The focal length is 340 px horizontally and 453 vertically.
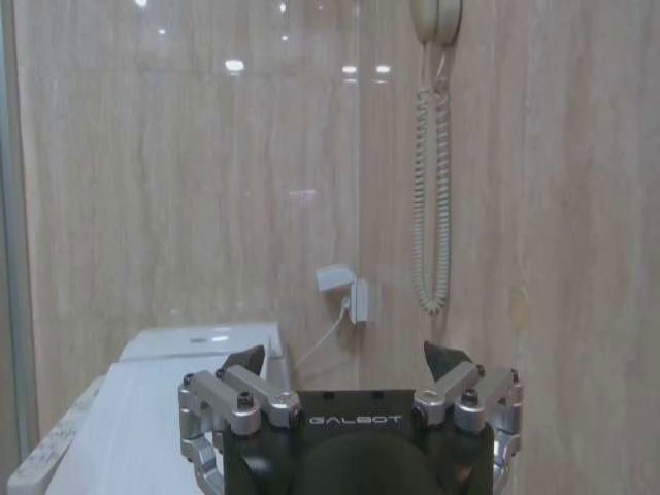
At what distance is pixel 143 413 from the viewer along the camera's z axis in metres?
0.644

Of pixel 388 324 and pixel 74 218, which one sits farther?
pixel 74 218

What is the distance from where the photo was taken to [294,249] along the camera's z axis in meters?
1.054

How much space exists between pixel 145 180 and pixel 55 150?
0.253m

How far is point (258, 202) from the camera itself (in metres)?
1.038

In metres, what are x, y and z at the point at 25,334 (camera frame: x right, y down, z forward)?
(-0.864, 0.172, 0.950)

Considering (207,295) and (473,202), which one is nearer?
(473,202)

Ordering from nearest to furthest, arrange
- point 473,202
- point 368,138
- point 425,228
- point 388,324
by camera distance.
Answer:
1. point 473,202
2. point 425,228
3. point 388,324
4. point 368,138

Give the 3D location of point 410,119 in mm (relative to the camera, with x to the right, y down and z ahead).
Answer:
(145, -184, 615)

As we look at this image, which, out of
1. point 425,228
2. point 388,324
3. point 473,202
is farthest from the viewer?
point 388,324

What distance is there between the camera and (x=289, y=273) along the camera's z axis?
105.2 centimetres

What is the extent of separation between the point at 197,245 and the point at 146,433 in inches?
19.37

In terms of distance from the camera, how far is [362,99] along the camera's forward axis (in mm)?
1031

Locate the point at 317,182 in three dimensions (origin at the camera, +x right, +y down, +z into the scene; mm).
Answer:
(-45, -169, 1061)

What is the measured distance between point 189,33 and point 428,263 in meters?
0.909

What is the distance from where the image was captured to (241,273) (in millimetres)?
1033

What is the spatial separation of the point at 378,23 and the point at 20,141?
1.027 m

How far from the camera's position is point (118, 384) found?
691mm

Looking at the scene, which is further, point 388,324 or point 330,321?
point 330,321

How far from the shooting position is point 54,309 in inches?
37.85

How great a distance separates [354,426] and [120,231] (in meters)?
1.070

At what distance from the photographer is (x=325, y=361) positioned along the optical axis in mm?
1065

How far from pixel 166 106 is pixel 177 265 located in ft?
1.170
